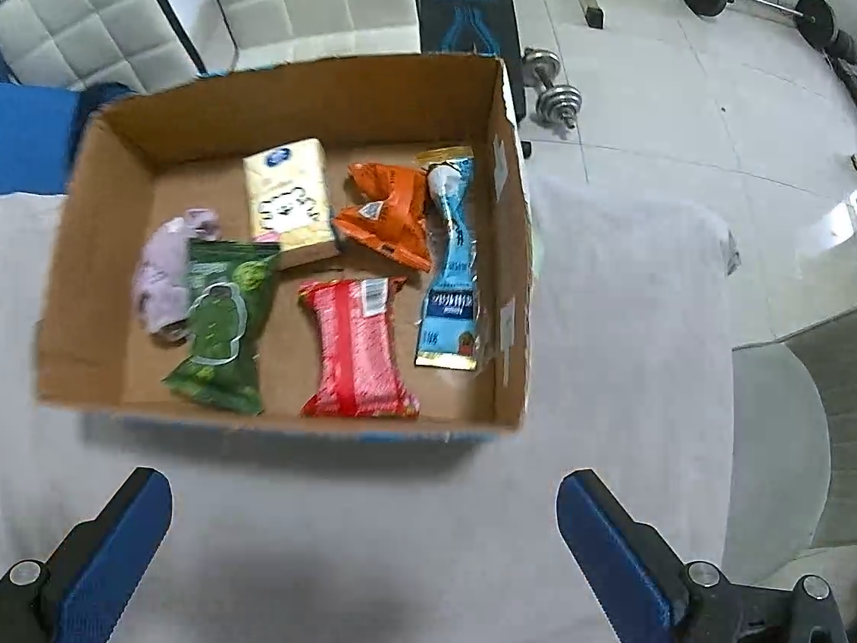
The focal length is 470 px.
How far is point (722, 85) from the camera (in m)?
1.12
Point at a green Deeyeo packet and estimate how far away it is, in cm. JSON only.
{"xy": [219, 325], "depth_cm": 32.9}
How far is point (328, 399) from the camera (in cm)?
32.1
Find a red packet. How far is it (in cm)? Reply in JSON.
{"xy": [355, 348], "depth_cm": 32.5}
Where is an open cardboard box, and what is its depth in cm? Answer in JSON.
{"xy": [79, 280], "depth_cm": 33.0}
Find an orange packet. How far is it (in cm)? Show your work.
Position in the image: (386, 219)
Edges: (342, 210), (425, 220)
Size in pixels = sqrt((425 - 342)^2 + (220 - 210)^2) = 84 px
True size: about 6.1 cm
Depth = focal length * true size / size in pixels = 470 * 6.1 / 84 = 34.1 cm
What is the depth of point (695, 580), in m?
0.06
